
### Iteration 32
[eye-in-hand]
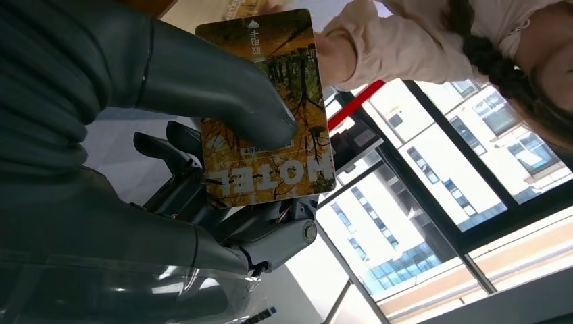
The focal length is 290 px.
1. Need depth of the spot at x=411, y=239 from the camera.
3.62 m.
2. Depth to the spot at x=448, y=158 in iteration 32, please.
3.23 m.

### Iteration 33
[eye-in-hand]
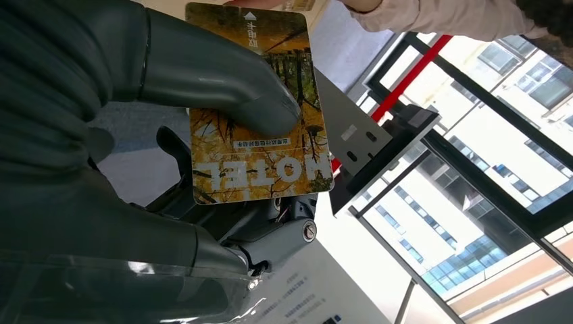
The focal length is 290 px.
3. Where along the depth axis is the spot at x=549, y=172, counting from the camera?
2.81 m.
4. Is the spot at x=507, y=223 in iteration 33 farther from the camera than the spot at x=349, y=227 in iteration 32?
No.

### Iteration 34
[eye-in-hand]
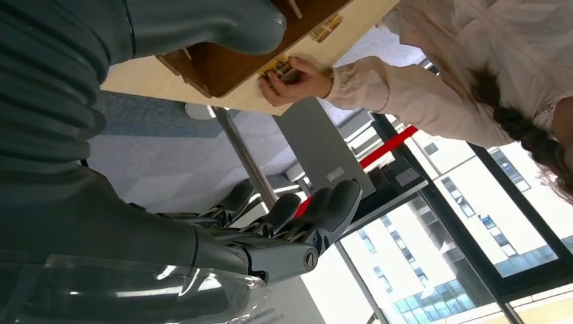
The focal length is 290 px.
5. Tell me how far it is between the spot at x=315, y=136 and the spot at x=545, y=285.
3.02 m.
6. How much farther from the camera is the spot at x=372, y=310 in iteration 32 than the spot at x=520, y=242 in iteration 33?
0.56 m.

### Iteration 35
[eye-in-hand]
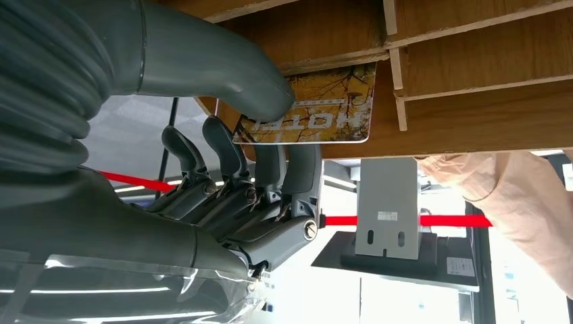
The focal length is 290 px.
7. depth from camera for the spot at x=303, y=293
2.93 m.
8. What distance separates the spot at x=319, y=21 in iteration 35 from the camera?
0.12 m.
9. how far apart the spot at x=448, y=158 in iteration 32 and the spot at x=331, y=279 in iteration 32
1.94 m.
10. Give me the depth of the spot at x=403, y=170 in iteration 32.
3.35 m.
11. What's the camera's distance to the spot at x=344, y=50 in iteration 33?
2.54 m.
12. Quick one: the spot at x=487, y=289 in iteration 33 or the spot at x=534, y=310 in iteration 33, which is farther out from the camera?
The spot at x=487, y=289 in iteration 33.
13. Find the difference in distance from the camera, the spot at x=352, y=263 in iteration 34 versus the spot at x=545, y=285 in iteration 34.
1.19 m.
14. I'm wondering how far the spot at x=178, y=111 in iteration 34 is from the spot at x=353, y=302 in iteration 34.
2.96 m.
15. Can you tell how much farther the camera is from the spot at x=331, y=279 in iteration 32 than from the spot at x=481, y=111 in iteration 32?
0.49 m.
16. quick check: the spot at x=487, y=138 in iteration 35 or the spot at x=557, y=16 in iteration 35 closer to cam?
The spot at x=557, y=16 in iteration 35.
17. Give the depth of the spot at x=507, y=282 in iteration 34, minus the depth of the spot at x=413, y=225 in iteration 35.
1.90 m.
